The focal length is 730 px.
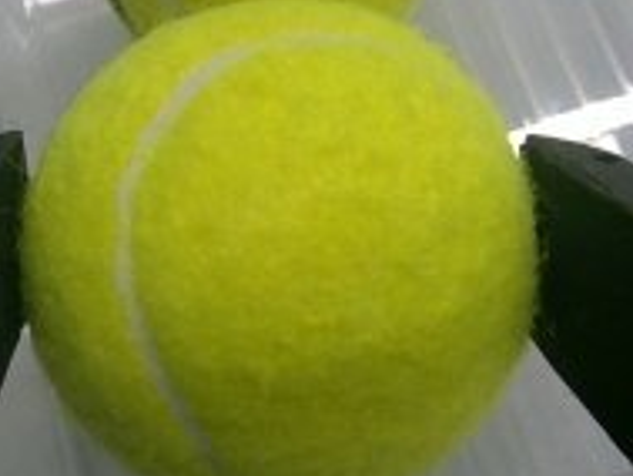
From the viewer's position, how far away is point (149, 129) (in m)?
0.08

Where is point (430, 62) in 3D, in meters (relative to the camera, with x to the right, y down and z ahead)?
(0.014, -0.022, 0.094)

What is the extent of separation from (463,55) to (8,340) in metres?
0.12

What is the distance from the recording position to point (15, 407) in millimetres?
145

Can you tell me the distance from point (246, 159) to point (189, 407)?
0.03 meters

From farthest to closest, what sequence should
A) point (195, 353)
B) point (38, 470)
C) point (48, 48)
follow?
point (48, 48) → point (38, 470) → point (195, 353)

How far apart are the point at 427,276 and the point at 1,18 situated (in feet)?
0.45

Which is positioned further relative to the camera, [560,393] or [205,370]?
[560,393]

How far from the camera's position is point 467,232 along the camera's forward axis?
8.8cm

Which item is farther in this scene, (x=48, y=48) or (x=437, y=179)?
(x=48, y=48)

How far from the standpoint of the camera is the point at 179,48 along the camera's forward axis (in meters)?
0.09

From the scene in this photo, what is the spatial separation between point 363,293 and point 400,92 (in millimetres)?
24

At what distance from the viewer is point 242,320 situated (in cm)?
8.0

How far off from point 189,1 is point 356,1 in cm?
2.7

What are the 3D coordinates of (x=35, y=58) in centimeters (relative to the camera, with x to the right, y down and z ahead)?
(-6.8, -4.3, 16.9)

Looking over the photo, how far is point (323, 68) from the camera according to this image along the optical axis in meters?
0.09

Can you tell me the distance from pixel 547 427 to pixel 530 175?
66mm

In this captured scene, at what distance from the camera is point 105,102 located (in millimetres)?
88

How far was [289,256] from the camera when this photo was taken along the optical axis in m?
0.08

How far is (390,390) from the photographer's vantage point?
86 mm

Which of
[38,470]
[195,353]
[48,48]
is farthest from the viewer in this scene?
[48,48]

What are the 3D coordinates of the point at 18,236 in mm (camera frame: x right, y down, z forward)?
(-41, 0, 96)

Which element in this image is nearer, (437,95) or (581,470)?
(437,95)
